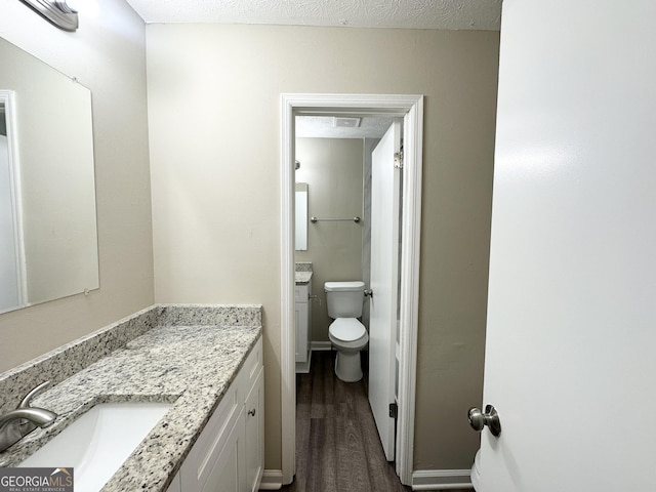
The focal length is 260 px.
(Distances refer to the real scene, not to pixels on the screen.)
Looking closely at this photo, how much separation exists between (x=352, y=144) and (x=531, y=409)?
2.76m

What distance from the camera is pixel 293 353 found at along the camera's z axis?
4.61 feet

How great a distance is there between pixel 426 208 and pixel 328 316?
1968 mm

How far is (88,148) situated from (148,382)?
88cm

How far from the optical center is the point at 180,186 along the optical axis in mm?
1343

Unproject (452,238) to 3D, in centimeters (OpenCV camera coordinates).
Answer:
(65, -4, 138)

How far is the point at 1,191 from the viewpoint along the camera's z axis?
72 cm

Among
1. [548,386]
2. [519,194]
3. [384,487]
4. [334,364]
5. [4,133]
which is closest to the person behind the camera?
[548,386]

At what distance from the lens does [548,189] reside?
0.49 metres

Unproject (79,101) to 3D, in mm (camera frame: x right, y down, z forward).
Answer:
(-899, -521, 956)

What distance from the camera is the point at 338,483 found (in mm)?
1440

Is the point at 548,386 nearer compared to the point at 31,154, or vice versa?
the point at 548,386

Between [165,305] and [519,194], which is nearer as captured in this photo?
[519,194]

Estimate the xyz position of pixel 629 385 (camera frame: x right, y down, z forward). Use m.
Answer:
(0.40, 0.18, 0.35)

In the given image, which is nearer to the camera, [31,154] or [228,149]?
[31,154]

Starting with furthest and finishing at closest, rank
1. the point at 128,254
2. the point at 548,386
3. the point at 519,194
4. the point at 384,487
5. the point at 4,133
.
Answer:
the point at 384,487
the point at 128,254
the point at 4,133
the point at 519,194
the point at 548,386

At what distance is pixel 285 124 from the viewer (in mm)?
1301

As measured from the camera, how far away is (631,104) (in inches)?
13.8

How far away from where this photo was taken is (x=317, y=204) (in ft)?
9.57

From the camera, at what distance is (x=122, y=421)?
0.78m

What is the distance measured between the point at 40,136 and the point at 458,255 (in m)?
1.73

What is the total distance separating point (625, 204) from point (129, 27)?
5.90 ft

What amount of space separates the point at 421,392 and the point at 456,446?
37 cm
